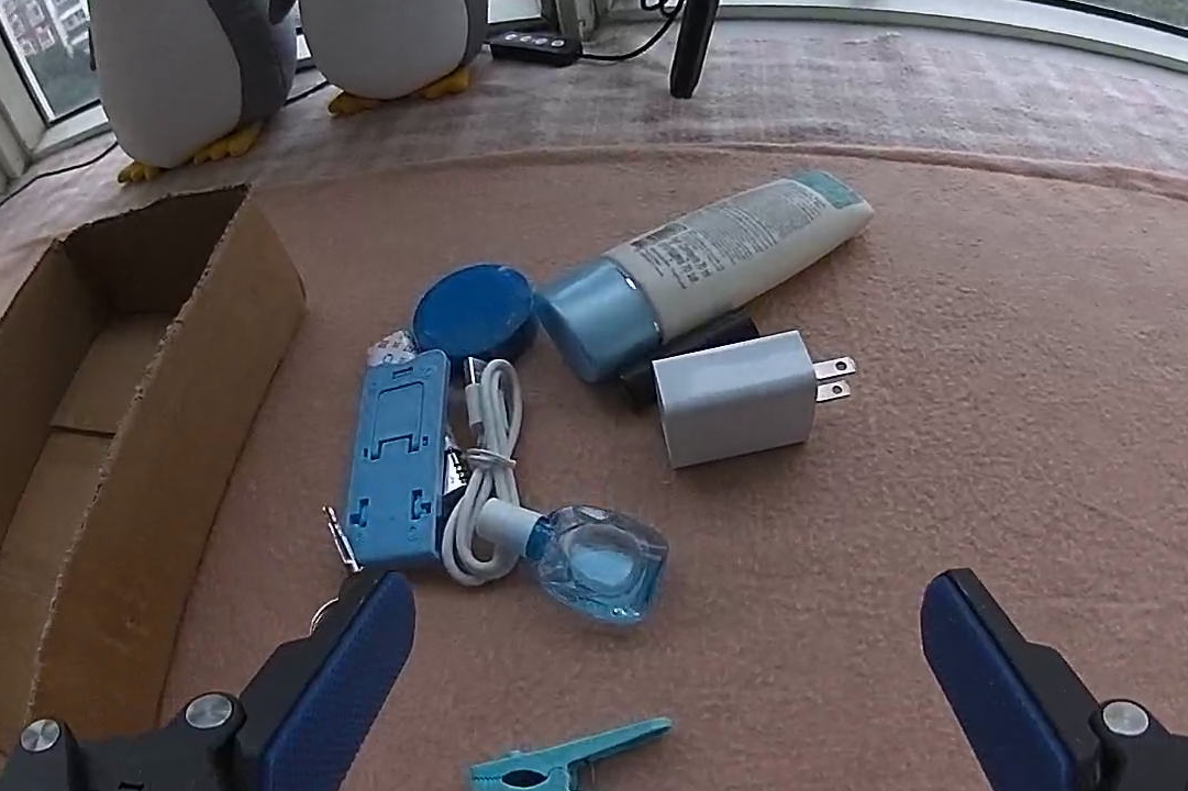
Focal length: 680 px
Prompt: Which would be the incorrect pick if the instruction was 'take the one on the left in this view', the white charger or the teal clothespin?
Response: the white charger

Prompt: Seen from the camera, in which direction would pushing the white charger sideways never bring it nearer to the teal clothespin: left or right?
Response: right

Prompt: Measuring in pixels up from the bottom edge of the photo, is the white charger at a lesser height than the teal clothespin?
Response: no

